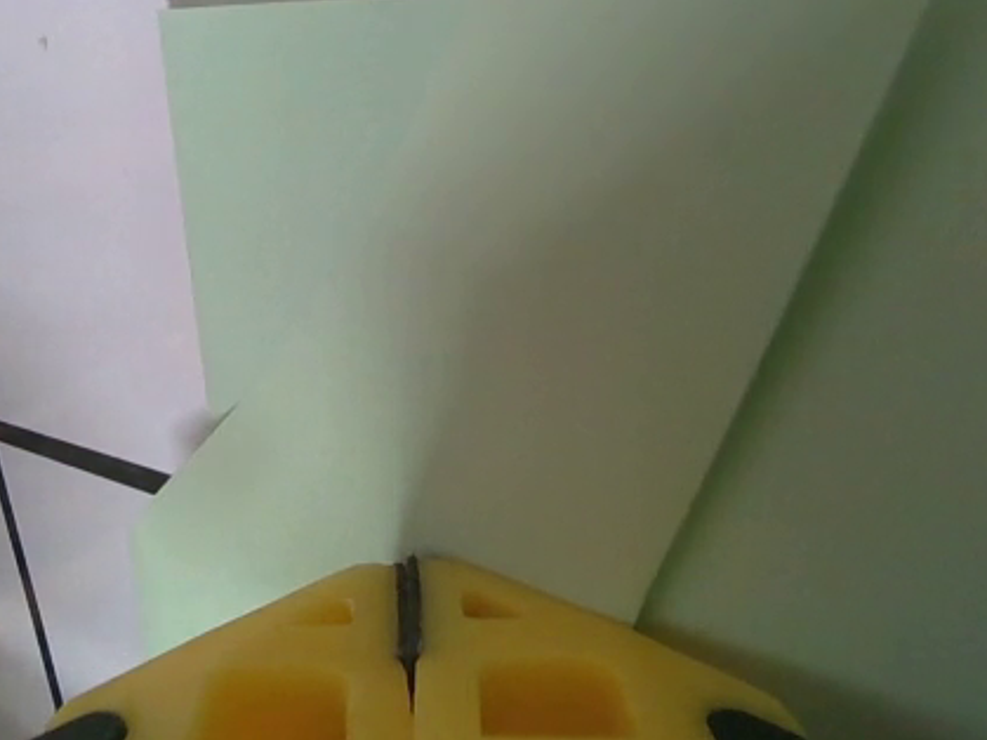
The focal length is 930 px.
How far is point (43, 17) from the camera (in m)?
0.110
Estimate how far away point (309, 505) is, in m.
0.100
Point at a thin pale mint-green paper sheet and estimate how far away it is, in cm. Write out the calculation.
Location: (505, 390)
Opposite edges: (385, 190), (739, 397)
Size in pixels = sqrt((739 - 385)^2 + (397 - 190)^2) = 410 px
True size ≈ 3.4 cm
Distance = focal length * true size / size in pixels = 930 * 3.4 / 410 = 7.7 cm
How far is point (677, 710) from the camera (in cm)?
6.3
